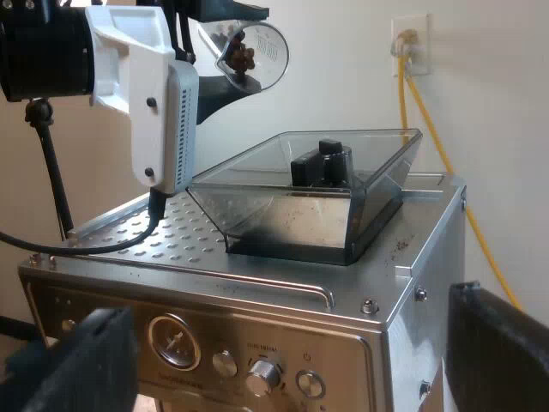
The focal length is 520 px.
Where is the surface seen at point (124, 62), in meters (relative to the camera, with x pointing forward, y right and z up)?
(0.321, -0.096, 0.093)

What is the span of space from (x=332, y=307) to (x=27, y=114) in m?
1.25

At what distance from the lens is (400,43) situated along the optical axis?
106.6 cm

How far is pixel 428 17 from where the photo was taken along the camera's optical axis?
1.04 metres

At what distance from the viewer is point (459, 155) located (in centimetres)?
110.4

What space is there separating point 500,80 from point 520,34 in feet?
0.28

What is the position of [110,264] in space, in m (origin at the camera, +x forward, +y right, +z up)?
(0.389, -0.127, -0.036)

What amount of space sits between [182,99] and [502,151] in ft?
2.98

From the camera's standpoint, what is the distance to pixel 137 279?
0.36 metres

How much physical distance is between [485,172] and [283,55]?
2.609ft

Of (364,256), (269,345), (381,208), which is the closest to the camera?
(269,345)

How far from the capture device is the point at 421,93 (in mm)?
1096

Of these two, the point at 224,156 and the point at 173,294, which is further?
the point at 224,156

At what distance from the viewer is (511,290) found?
114.9 centimetres

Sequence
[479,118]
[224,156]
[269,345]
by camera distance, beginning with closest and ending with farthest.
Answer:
[269,345], [479,118], [224,156]

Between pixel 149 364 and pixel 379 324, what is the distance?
18.0 centimetres

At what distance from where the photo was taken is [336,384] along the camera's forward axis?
301 millimetres

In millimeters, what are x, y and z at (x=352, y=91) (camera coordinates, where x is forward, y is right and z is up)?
(1153, 153, 273)

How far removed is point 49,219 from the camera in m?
1.75

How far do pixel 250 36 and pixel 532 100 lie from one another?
0.79 metres

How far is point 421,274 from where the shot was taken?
34.0 centimetres

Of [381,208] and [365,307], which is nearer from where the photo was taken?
[365,307]

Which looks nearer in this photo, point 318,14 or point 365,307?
point 365,307
